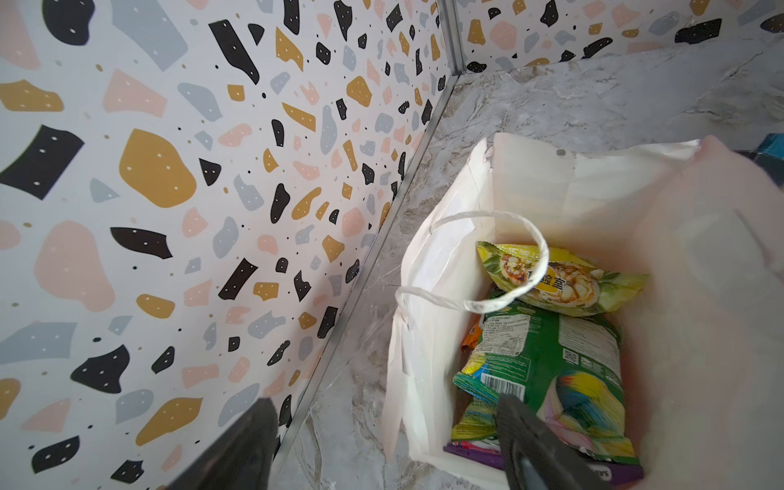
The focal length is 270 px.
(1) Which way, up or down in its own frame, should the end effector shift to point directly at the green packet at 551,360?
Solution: down
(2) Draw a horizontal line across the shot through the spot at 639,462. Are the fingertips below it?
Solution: No.
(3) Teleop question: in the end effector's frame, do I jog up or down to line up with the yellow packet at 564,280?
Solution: down
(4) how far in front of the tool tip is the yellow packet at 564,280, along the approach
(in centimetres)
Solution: 14.8
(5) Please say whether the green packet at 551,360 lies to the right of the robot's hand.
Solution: Yes.
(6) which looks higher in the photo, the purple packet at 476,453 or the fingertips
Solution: The fingertips.
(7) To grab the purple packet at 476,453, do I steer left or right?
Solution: right
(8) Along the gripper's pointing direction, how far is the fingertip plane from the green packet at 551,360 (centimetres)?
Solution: 11.3
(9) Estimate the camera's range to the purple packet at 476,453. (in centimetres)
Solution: 8.0
